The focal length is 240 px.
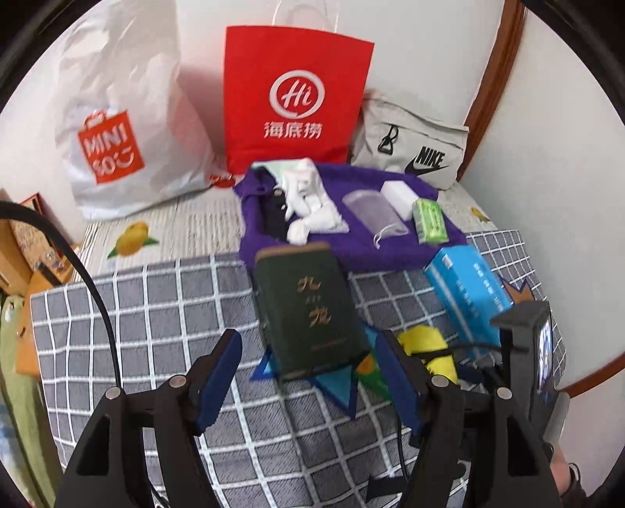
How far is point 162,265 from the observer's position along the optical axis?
24.4cm

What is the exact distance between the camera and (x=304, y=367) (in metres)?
0.17

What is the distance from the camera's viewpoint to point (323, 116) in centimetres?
33.7

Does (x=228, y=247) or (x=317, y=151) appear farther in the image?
(x=317, y=151)

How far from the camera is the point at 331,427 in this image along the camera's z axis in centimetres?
19.4

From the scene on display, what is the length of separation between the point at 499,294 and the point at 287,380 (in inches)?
11.70

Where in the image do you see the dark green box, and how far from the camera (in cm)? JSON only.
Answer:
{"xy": [308, 308], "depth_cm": 20.0}

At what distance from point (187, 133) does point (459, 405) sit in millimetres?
381

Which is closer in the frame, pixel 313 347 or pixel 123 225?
pixel 313 347

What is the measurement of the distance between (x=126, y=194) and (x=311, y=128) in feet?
1.02

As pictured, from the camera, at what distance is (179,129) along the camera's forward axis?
0.24 meters

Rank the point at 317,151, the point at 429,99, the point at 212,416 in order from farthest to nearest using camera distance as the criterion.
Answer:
the point at 429,99 → the point at 317,151 → the point at 212,416

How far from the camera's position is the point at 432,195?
16.13 inches

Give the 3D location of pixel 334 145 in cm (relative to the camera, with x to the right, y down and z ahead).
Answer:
(4.8, -22.8, 38.9)

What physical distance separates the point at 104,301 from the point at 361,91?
0.48m

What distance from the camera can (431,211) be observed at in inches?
13.81

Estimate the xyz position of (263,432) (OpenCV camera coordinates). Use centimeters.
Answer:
(-4.1, 14.6, 17.9)

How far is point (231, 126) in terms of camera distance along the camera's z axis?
0.32m
